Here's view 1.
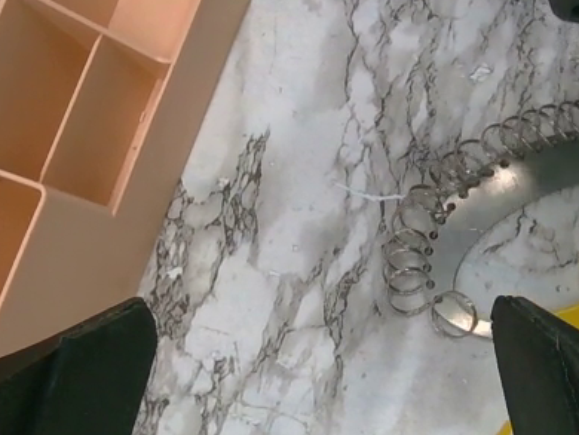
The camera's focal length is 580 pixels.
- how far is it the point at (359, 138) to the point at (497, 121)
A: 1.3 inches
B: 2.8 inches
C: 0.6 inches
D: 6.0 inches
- B
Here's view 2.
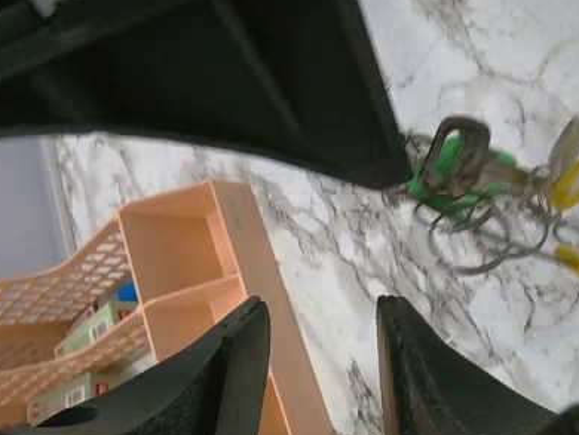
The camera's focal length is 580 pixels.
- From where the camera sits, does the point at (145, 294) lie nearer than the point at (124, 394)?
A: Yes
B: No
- B
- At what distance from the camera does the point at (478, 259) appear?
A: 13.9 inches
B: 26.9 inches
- A
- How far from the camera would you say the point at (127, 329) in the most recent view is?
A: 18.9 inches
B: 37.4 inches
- A
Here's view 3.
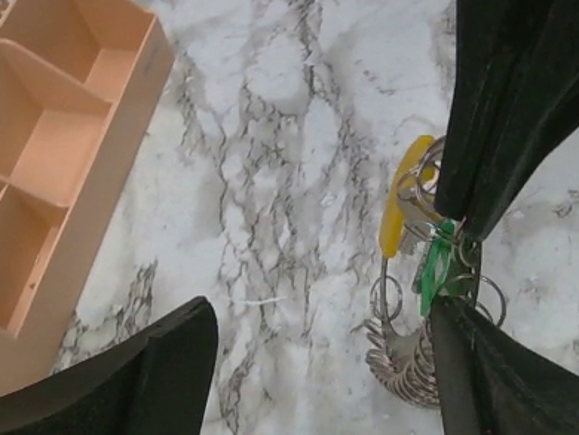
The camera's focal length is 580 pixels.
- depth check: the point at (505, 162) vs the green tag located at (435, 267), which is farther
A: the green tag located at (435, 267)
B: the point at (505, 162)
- A
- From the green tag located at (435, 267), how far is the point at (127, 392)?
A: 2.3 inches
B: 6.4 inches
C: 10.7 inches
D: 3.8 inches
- D
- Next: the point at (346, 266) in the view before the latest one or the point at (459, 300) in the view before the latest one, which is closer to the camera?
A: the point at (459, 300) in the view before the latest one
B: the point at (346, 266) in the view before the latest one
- A
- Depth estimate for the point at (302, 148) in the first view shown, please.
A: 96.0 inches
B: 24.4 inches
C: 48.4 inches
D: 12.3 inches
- D
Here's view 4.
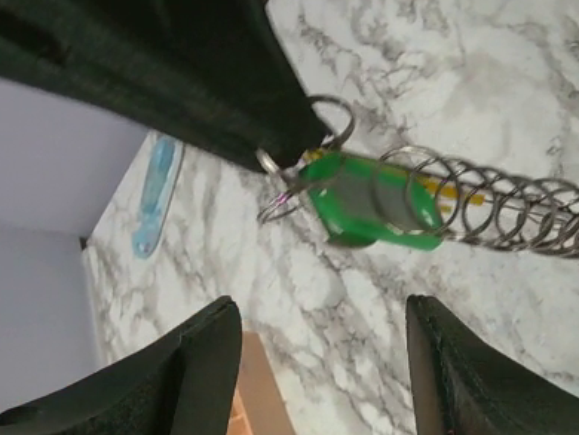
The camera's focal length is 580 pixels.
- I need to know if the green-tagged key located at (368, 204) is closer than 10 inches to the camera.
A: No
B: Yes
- B
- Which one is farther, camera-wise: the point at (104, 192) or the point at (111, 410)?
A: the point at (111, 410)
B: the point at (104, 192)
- B
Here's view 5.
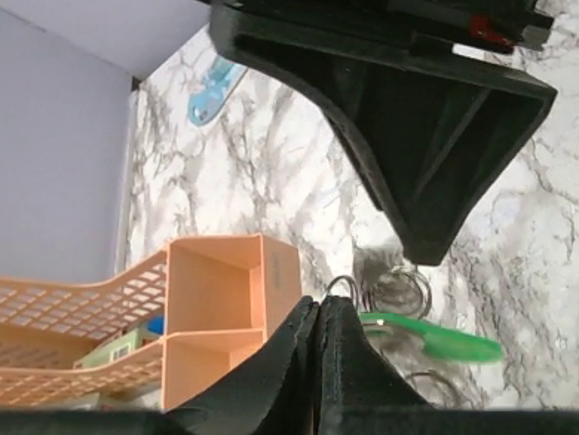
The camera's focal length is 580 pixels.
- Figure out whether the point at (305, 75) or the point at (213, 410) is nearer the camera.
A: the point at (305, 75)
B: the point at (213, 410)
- B
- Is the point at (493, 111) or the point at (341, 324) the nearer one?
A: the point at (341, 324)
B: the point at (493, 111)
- A
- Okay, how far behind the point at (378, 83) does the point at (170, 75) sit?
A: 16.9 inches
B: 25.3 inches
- B
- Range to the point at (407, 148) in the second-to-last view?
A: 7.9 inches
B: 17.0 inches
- B
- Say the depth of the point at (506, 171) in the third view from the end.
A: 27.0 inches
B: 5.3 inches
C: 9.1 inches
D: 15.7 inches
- B
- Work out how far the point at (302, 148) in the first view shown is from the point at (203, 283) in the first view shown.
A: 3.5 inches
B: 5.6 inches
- A
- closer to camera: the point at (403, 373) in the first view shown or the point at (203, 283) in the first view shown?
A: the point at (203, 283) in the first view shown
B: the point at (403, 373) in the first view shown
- B
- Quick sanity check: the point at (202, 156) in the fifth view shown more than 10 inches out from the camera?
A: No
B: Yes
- B
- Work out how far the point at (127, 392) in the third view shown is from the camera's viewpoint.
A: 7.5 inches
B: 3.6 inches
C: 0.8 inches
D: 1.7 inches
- B
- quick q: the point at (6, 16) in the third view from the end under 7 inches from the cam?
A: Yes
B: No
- B
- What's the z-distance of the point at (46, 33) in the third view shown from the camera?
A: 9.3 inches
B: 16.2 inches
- B
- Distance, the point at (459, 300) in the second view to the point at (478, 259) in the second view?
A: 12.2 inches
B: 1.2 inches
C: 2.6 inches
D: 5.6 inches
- B
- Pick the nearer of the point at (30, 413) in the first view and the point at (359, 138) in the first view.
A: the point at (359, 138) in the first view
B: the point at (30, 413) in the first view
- B
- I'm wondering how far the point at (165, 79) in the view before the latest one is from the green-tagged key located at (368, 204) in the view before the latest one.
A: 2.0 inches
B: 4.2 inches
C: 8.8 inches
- A
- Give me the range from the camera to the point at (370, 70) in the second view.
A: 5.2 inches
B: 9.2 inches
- A
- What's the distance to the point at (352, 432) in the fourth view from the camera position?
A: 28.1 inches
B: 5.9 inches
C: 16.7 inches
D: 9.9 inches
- C
